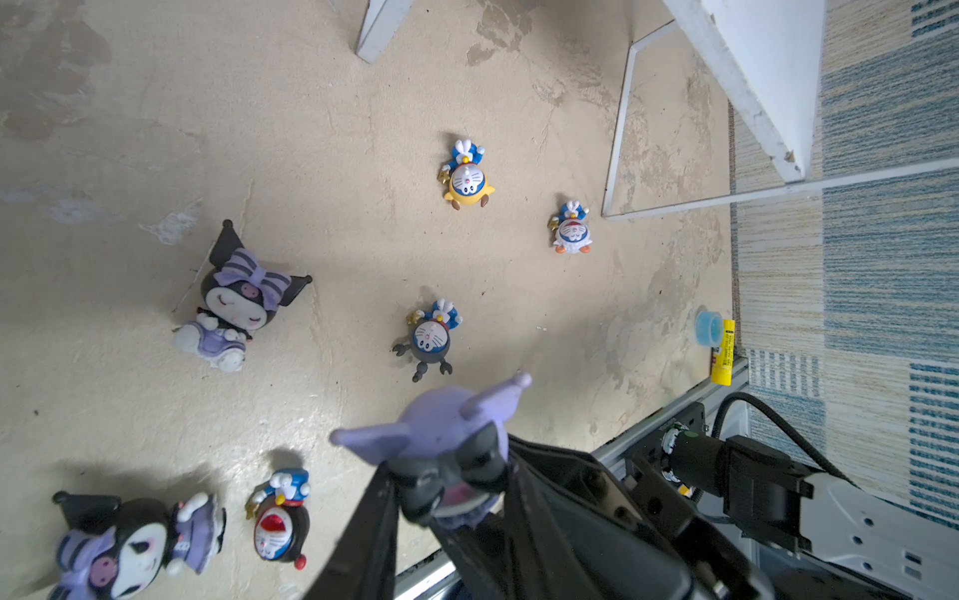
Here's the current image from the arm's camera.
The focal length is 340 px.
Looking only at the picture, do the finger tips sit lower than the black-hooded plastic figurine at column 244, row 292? yes
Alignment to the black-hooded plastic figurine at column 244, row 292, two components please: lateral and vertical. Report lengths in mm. 106 left and 11 up
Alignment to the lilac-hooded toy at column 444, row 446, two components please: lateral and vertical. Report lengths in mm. 3 left and 13 up
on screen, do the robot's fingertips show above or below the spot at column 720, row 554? above
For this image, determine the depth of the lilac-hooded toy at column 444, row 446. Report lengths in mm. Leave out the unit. 89
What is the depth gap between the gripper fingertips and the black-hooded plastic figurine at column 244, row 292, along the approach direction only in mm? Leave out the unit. 89
